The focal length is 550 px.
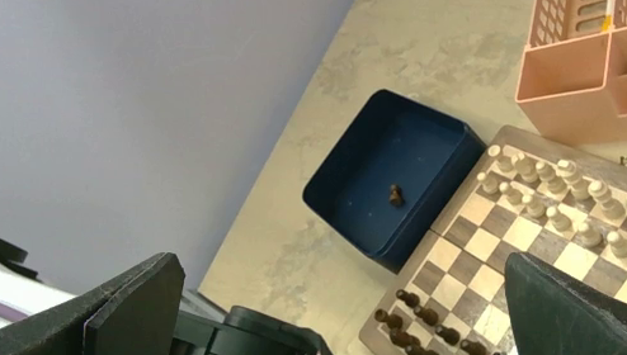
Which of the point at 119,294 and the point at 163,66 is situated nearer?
the point at 119,294

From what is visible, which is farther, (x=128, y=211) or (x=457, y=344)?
(x=128, y=211)

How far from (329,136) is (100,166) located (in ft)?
1.100

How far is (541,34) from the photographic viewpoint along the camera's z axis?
1.869 ft

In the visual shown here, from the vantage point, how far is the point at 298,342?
0.294 m

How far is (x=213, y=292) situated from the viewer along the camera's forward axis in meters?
0.860

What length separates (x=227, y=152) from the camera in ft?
3.038

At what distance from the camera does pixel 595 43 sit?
0.503 meters

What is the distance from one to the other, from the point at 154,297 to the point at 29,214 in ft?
2.389

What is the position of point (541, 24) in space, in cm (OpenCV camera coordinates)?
(24.1, -16.1, 57.5)

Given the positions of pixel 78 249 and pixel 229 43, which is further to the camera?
pixel 229 43

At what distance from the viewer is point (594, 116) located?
0.502 metres

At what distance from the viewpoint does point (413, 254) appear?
0.597 m

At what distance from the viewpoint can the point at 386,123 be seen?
2.460 ft

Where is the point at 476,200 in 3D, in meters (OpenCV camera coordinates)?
(0.173, 0.025, 0.575)

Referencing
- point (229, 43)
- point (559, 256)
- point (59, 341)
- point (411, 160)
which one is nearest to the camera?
point (59, 341)

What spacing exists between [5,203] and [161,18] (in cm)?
33.7

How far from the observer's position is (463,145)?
587 millimetres

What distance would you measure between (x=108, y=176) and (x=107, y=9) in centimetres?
23.4

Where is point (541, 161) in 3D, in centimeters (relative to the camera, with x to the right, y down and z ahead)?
(22.9, -1.6, 54.3)

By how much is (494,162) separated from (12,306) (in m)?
0.462

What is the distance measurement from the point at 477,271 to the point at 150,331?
45.6 cm

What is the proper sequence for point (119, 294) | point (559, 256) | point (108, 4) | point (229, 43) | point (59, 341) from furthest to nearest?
point (229, 43)
point (108, 4)
point (559, 256)
point (119, 294)
point (59, 341)
